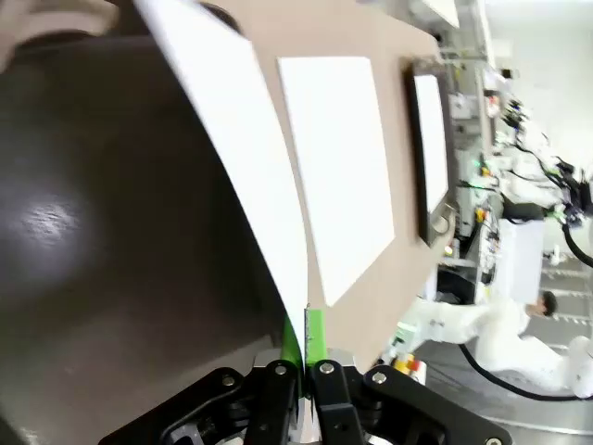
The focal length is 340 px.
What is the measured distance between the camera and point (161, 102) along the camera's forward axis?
0.707 ft

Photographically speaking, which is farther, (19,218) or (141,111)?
(141,111)

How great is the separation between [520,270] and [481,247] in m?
0.373

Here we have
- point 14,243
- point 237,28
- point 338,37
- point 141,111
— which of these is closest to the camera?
point 14,243

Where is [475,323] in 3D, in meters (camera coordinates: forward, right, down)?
(0.853, 0.527, 0.282)

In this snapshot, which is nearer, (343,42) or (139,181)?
(139,181)

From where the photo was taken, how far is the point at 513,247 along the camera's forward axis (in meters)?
2.193

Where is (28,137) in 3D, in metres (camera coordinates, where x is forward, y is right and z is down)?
(0.146, -0.156, -0.052)

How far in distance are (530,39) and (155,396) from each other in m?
5.315

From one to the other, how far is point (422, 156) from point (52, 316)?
0.628m

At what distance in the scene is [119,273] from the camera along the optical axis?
20.4 centimetres

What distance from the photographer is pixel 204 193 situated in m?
0.255

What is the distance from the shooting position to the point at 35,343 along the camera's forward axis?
0.511 feet

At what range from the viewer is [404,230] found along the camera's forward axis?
0.616m

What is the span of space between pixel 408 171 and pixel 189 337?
50.1 centimetres

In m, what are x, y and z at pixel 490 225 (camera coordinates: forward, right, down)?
(2.344, 1.545, -0.007)

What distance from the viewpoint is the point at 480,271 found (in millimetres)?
2356

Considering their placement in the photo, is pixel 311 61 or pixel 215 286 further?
pixel 311 61

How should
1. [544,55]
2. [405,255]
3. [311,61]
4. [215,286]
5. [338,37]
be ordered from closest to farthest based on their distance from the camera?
[215,286]
[311,61]
[338,37]
[405,255]
[544,55]

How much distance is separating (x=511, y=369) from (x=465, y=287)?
181.3 cm

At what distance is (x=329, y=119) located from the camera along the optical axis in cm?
38.8

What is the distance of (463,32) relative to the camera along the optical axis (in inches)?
129.67

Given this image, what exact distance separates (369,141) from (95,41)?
38.7 centimetres
